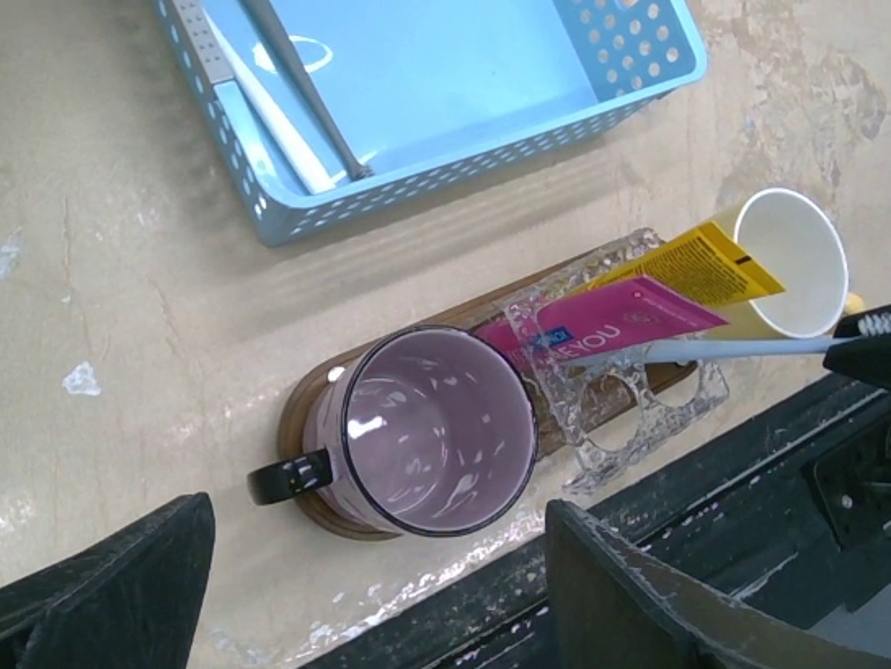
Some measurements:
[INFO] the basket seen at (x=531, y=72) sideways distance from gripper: right: 0.088 meters
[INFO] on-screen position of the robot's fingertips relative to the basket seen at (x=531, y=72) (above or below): below
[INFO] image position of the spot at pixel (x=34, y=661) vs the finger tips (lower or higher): lower
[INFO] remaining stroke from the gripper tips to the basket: 0.399 meters
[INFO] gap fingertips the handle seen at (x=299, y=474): 0.137 meters
